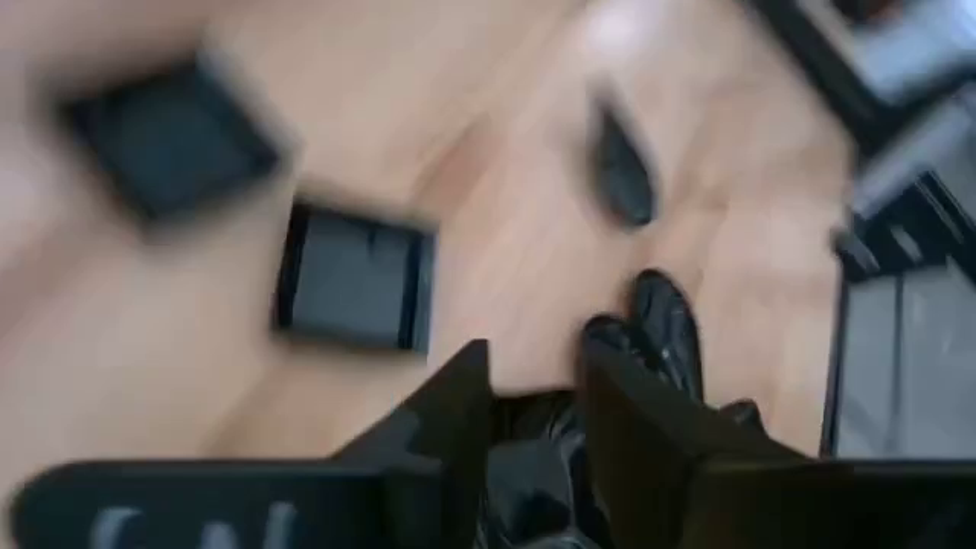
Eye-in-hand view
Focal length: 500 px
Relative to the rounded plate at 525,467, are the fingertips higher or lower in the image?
The fingertips are higher in the image.

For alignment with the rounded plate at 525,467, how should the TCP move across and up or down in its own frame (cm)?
Move 0.4 cm right and 9.7 cm down.

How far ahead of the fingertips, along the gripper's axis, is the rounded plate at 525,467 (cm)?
Still 7.9 cm.

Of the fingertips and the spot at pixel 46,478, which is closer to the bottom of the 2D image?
The spot at pixel 46,478 is closer to the bottom edge than the fingertips.

